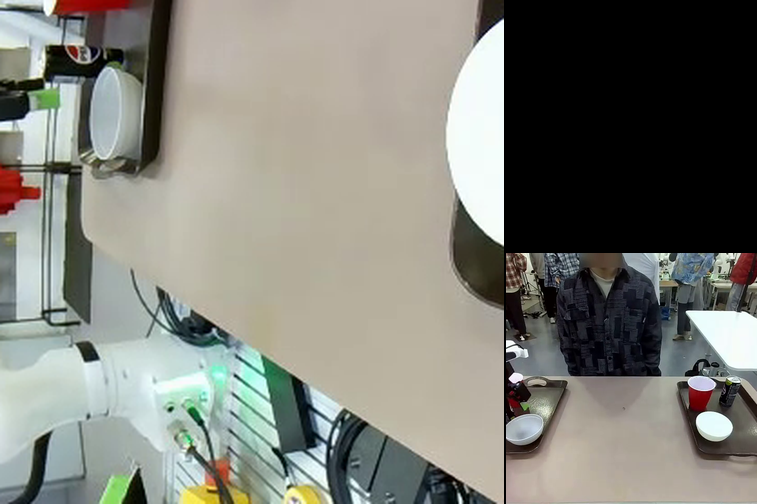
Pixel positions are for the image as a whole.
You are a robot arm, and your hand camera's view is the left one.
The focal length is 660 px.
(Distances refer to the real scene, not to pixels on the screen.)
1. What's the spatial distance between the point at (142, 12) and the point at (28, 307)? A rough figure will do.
About 393 centimeters
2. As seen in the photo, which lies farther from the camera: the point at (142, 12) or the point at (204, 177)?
The point at (142, 12)
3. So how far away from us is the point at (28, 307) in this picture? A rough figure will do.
About 443 centimeters
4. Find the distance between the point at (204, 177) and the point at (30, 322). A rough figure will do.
About 410 centimeters
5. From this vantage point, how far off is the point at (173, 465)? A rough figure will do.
About 106 centimeters
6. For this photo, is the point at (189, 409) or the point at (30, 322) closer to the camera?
The point at (189, 409)
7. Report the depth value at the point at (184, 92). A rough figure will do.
About 73 centimeters
